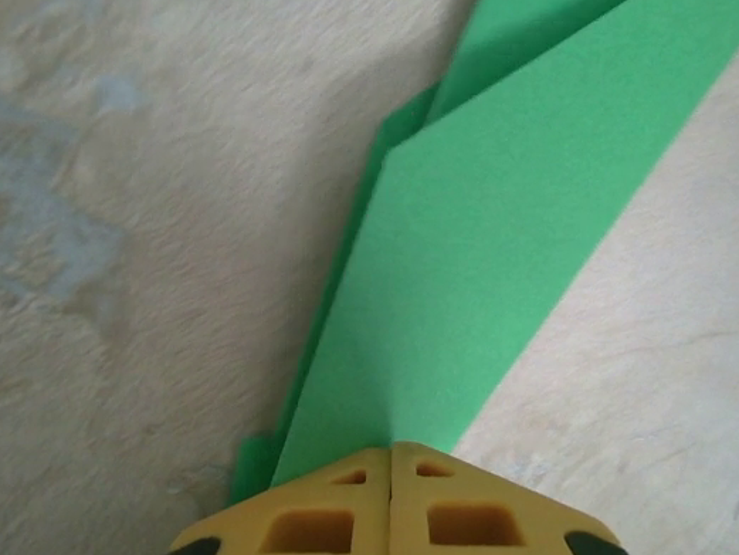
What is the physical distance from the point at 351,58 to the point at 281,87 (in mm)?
11

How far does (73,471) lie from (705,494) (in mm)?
236

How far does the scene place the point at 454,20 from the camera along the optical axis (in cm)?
8.0

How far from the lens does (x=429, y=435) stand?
0.327 ft

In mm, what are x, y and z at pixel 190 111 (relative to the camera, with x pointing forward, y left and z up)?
(64, 21, 19)

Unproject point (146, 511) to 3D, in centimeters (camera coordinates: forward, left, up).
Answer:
(7.9, 3.1, -3.3)

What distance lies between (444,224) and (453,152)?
0.011 m

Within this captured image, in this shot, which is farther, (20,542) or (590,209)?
(590,209)

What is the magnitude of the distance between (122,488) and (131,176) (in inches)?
1.66

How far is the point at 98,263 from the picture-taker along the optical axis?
6.4cm

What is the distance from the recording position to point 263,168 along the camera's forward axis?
7.2cm

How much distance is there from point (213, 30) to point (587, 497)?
15.5 centimetres

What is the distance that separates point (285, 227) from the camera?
7.6 centimetres

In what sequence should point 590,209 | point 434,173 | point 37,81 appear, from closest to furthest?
1. point 37,81
2. point 434,173
3. point 590,209

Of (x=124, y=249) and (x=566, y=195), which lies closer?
(x=124, y=249)

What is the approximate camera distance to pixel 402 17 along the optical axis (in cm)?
7.5

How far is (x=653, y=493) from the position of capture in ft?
0.610

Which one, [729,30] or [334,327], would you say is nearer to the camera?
[334,327]

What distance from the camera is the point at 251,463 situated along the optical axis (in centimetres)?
8.6

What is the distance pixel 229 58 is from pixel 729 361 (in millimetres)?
195

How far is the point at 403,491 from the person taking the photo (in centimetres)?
7.4

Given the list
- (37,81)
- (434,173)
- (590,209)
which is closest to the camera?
(37,81)

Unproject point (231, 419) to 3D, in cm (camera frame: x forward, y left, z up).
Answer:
(8.2, 2.0, -2.1)
